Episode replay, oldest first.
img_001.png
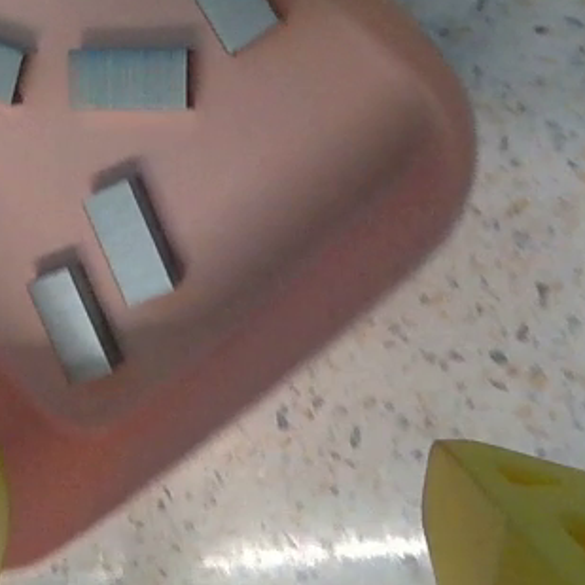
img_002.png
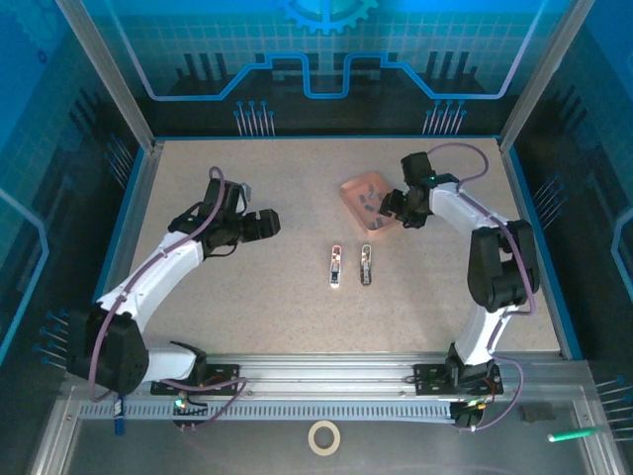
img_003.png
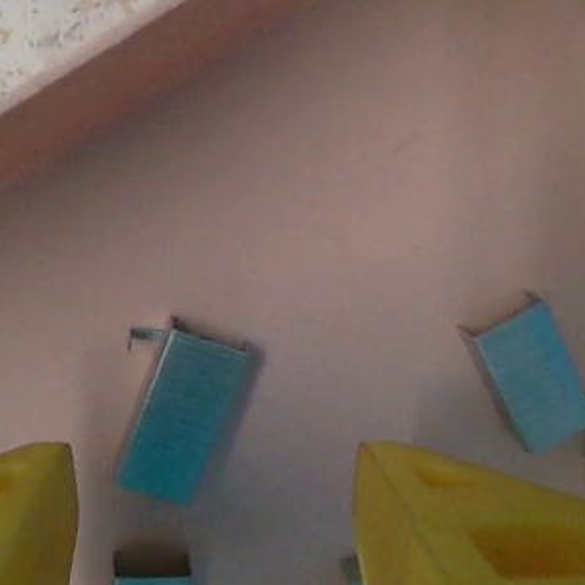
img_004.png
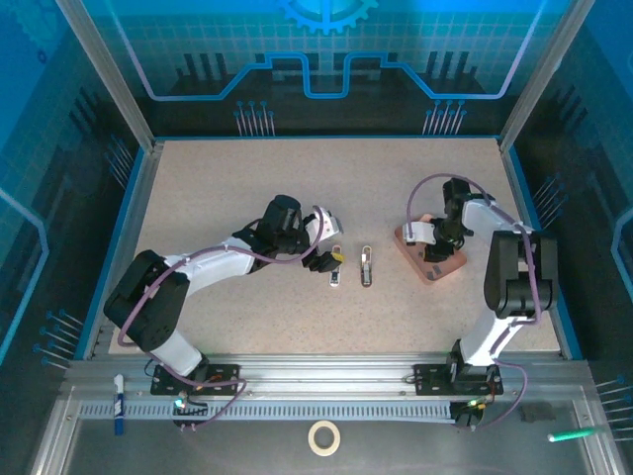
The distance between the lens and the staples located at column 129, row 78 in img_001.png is 15.8 centimetres.
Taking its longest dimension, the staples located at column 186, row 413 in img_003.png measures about 2.6 centimetres.
